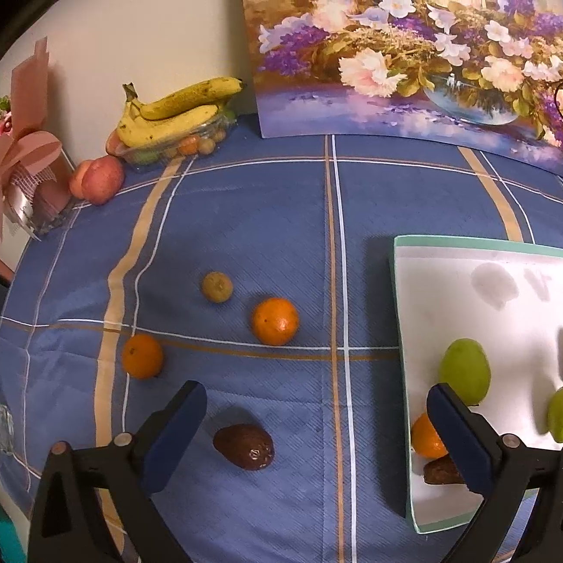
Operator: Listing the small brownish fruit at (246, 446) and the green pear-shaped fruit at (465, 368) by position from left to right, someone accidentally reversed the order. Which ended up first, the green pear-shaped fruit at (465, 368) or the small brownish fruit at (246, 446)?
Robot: the green pear-shaped fruit
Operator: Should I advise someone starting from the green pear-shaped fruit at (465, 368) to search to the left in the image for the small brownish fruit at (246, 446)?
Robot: yes
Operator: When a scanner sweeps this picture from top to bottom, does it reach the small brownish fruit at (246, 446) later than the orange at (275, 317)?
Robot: yes
